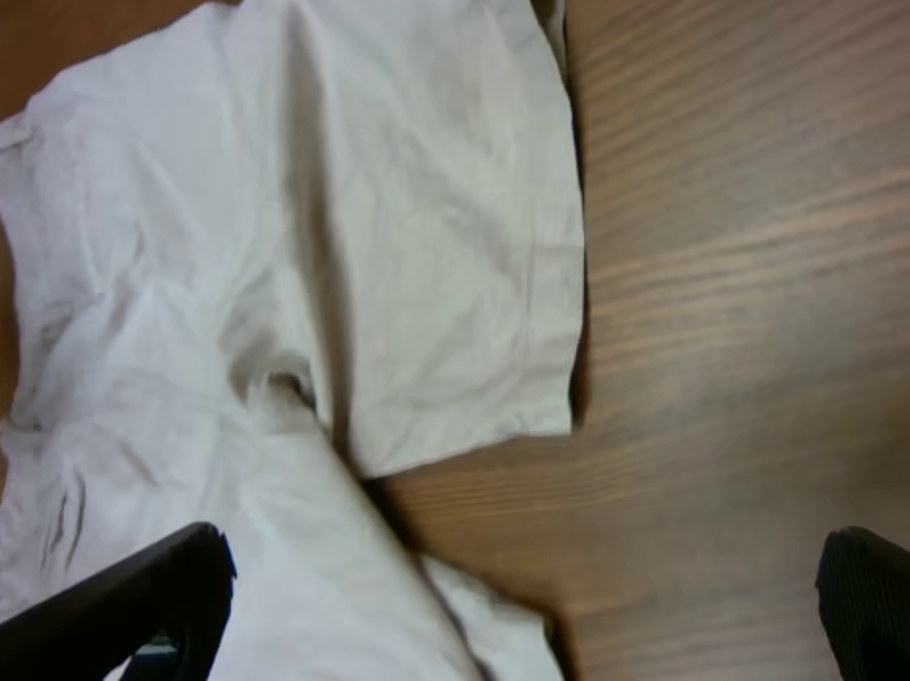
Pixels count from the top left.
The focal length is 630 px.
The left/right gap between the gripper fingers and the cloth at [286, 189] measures 15 cm left.
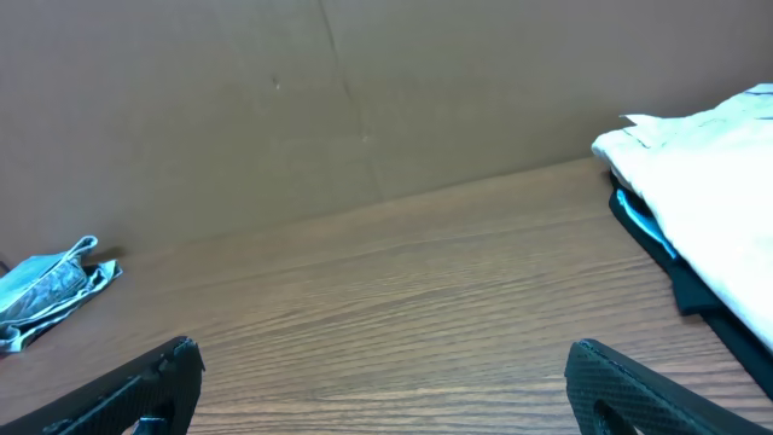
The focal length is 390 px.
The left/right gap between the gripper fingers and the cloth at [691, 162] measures 31 cm right.
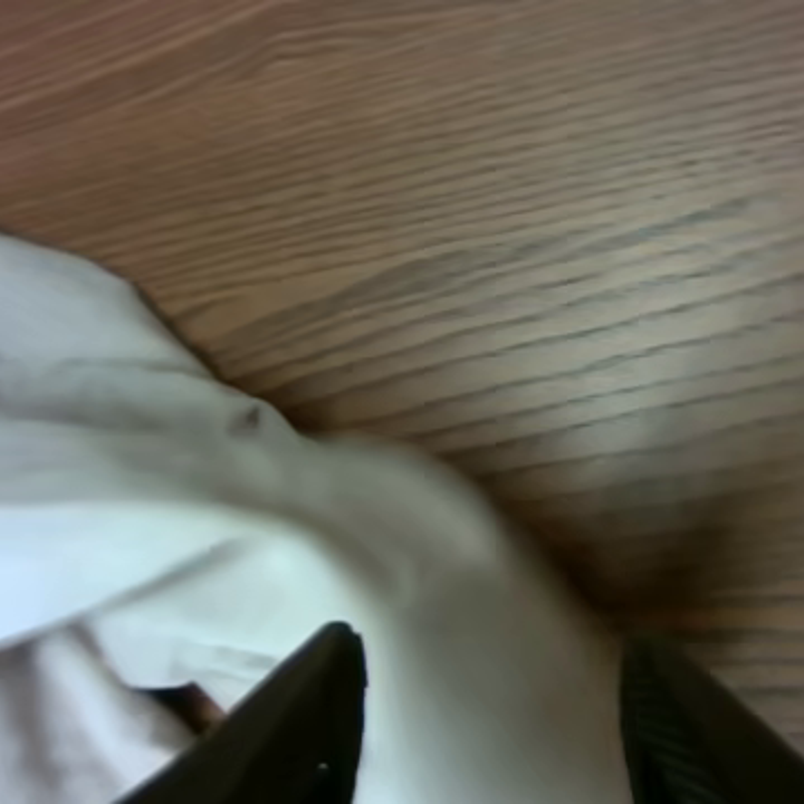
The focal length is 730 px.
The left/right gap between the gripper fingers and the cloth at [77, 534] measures 13 cm left.
